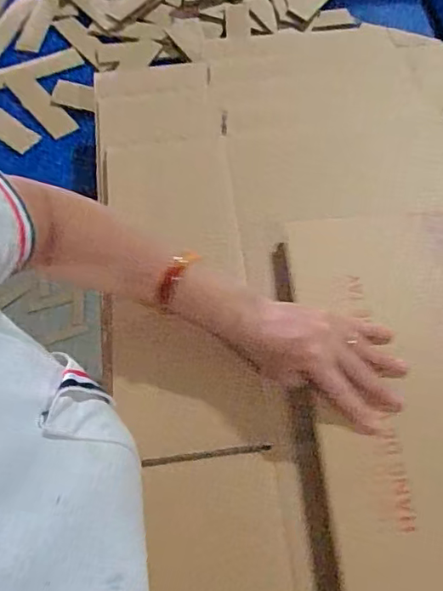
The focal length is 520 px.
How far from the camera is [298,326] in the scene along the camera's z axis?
0.429m

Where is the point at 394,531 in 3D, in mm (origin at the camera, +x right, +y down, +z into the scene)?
(135, 184, 380)

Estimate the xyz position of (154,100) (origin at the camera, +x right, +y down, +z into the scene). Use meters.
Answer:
(-0.082, -0.241, 0.688)

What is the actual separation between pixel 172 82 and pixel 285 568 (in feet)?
1.922

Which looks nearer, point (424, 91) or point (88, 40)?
point (424, 91)

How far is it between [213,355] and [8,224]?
201 millimetres

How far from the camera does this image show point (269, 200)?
0.583 m

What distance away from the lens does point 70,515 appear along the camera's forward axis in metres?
0.275

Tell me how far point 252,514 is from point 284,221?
302 millimetres

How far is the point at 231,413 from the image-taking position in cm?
46.8

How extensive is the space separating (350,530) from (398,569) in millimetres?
44

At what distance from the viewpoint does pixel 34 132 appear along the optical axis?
76.4 cm

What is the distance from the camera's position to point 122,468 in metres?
0.322

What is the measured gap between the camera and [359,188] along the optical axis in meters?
0.583

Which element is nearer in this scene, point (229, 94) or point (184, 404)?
point (184, 404)

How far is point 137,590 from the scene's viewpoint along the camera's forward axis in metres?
0.302

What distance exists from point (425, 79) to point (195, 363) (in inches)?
19.34

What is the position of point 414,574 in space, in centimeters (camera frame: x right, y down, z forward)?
(14.5, 21.0, 36.2)

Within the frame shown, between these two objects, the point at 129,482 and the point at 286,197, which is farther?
the point at 286,197

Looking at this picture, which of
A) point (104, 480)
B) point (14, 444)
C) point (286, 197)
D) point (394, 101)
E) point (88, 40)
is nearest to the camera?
point (14, 444)

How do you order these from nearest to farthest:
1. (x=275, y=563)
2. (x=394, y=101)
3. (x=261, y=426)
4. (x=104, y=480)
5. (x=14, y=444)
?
1. (x=14, y=444)
2. (x=104, y=480)
3. (x=275, y=563)
4. (x=261, y=426)
5. (x=394, y=101)

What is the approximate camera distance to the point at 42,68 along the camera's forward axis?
0.819 meters

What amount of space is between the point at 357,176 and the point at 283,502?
14.36 inches
